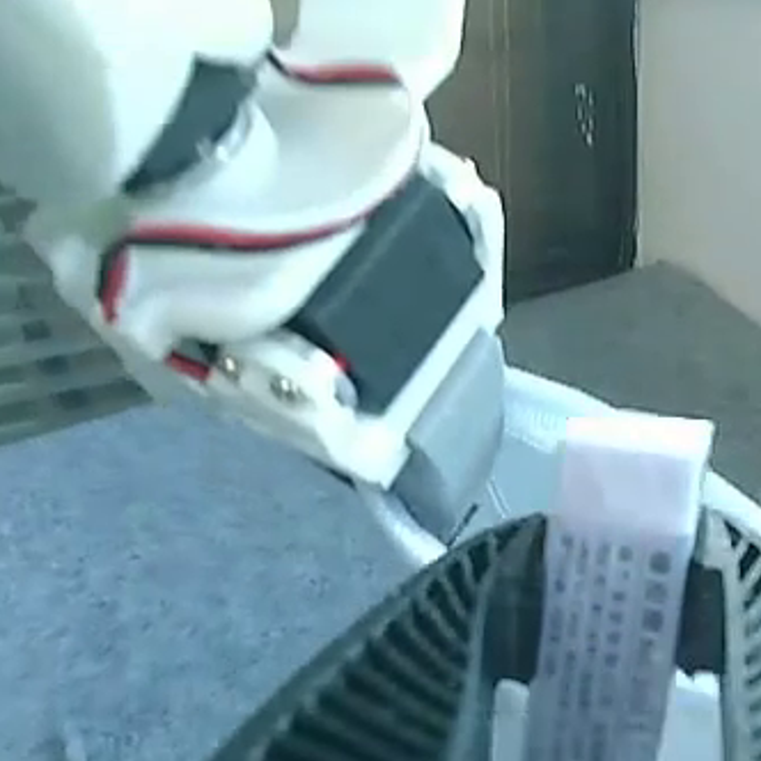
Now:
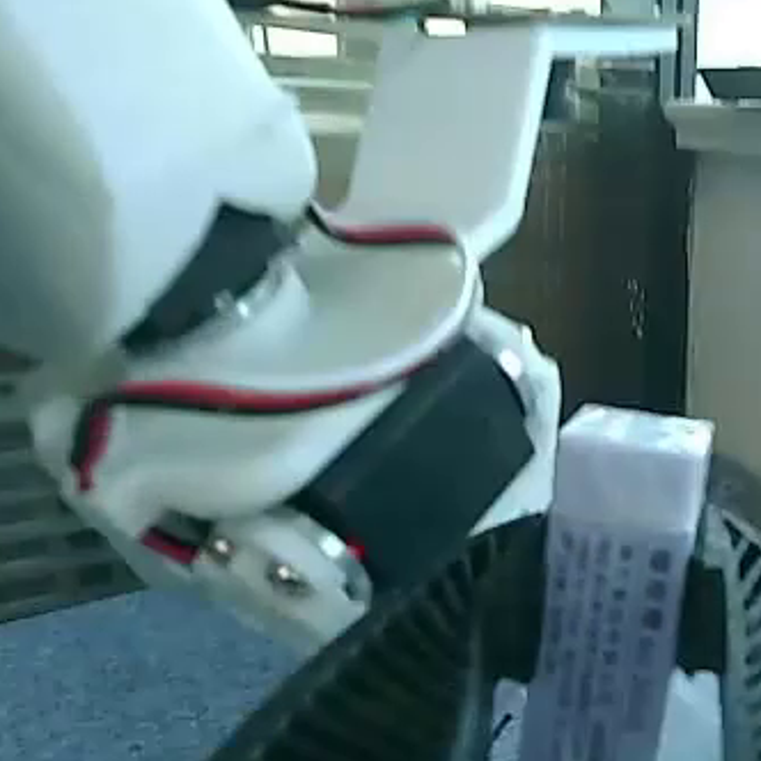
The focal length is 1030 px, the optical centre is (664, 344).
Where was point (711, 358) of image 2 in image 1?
[663, 159]
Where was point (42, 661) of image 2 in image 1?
[37, 480]
